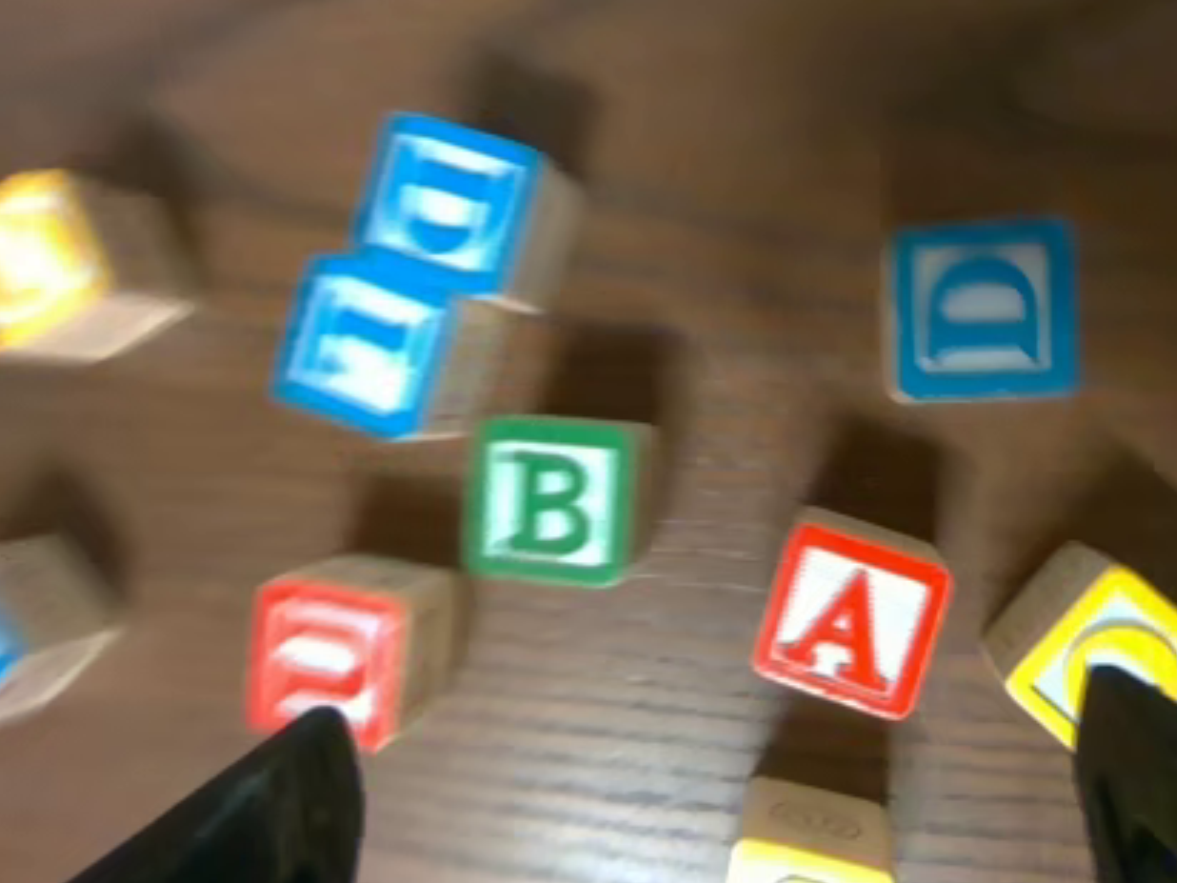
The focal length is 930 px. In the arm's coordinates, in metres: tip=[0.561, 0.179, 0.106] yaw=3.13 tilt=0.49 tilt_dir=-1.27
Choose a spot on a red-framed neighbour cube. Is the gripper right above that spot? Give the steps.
Red-framed neighbour cube: pixel (858, 598)
Spot straight below the gripper: (756, 640)
Error right in the image ~ 0.018 m
Error up in the image ~ 0.008 m
Image right, in the arm's axes = (cos(yaw), sin(yaw)) = (cos(3.13), sin(3.13)) = (-1.000, 0.012)
Image up, in the arm's axes = (-sin(yaw), cos(yaw)) = (-0.012, -1.000)
Move = error right * image right + error up * image up = 0.018 * (-1.000, 0.012) + 0.008 * (-0.012, -1.000) = (-0.018, -0.008) m
New position = tip + move = (0.561, 0.179) + (-0.018, -0.008) = (0.543, 0.171) m
Length of the move = sqrt((-0.018)**2 + (-0.008)**2) = 0.01970 m
Lined up (within 0.02 m)? 0.01970 < 0.02, so yes
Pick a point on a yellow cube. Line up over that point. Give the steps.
Yellow cube: pixel (52, 261)
Spot straight below the gripper: (756, 640)
Error right in the image ~ -0.147 m
Error up in the image ~ 0.072 m
Image right, in the arm's axes = (cos(yaw), sin(yaw)) = (cos(3.13), sin(3.13)) = (-1.000, 0.012)
Image up, in the arm's axes = (-sin(yaw), cos(yaw)) = (-0.012, -1.000)
Move = error right * image right + error up * image up = -0.147 * (-1.000, 0.012) + 0.072 * (-0.012, -1.000) = (0.146, -0.074) m
New position = tip + move = (0.561, 0.179) + (0.146, -0.074) = (0.707, 0.105) m
Length of the move = sqrt(0.146**2 + (-0.074)**2) = 0.164 m
Already lined up (within 0.02 m)? 0.164 >= 0.02, so no
